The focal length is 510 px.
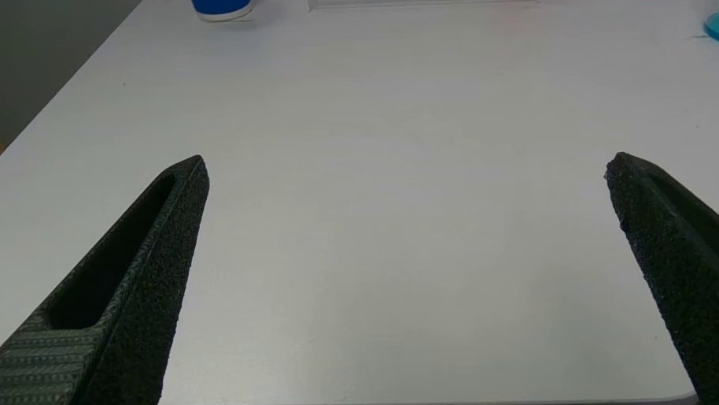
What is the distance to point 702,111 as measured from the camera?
0.352 m

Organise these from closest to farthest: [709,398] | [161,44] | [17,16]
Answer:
1. [709,398]
2. [161,44]
3. [17,16]

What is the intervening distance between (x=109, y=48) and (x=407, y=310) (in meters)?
0.410

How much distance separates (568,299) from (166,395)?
190 mm

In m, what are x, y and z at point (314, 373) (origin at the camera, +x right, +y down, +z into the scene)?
(-0.020, 0.075, 0.228)

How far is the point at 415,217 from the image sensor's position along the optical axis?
294 mm

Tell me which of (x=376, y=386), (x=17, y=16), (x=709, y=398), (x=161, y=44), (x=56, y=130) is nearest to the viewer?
(x=709, y=398)

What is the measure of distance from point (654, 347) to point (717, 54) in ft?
1.028

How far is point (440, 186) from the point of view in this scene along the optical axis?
31.4 cm

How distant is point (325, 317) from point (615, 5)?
44.6 cm

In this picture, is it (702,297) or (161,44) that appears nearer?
(702,297)

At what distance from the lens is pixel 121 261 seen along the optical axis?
90 millimetres

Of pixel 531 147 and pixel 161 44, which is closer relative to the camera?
pixel 531 147

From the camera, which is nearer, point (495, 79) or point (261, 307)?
point (261, 307)

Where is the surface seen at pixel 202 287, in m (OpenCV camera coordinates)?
(-0.081, 0.044, 0.268)

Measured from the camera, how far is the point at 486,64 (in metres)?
0.420

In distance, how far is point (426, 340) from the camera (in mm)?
236

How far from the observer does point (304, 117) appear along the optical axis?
37.9 cm

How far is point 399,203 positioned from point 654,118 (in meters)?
0.200

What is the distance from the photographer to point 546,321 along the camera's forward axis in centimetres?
23.8

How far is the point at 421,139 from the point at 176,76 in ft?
0.756

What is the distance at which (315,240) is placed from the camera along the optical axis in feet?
0.943

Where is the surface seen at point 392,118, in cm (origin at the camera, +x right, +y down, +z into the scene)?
(2.5, -6.1, 37.0)
